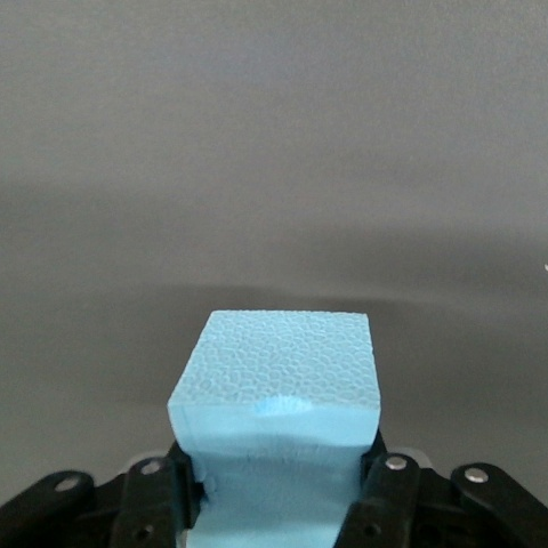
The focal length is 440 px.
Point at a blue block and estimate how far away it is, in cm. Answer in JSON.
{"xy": [275, 402], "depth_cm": 11.4}
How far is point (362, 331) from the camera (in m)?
0.151
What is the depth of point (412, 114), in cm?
21.1
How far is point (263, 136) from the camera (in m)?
0.214
